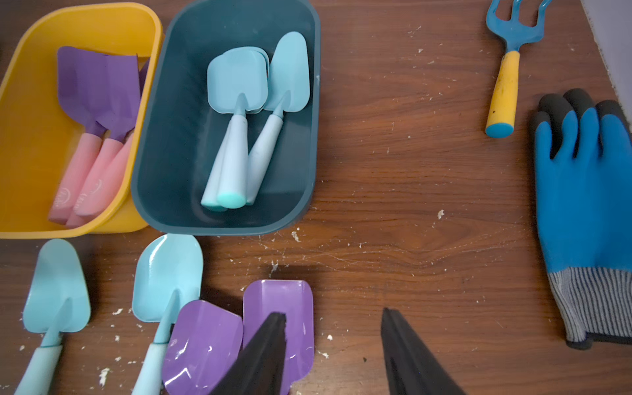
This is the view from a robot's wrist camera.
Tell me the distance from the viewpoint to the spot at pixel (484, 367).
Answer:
Around 20.9 cm
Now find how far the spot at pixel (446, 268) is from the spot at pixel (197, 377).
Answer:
Around 26.4 cm
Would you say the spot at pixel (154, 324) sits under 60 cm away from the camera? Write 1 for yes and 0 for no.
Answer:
1
